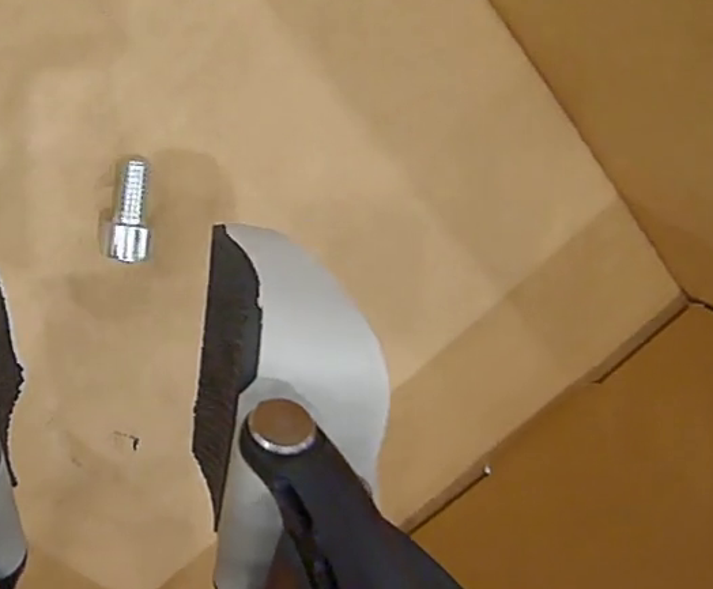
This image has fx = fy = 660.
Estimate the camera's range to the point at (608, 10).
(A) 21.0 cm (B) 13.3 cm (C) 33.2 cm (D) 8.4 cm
B
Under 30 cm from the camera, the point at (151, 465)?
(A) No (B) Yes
B
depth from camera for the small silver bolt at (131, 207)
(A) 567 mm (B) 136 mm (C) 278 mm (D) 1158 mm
B
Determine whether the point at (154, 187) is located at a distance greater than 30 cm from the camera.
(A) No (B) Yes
A
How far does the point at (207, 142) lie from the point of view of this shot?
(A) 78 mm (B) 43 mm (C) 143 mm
C
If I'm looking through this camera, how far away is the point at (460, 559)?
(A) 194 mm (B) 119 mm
A
